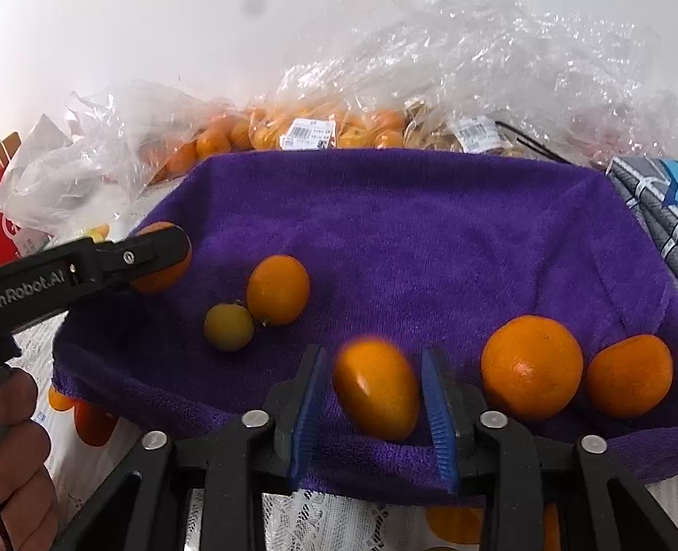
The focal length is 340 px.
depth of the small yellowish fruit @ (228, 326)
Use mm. 157 mm.
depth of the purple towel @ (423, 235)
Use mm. 211 mm.
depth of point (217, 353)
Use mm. 166 mm.
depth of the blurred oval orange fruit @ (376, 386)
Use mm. 113 mm.
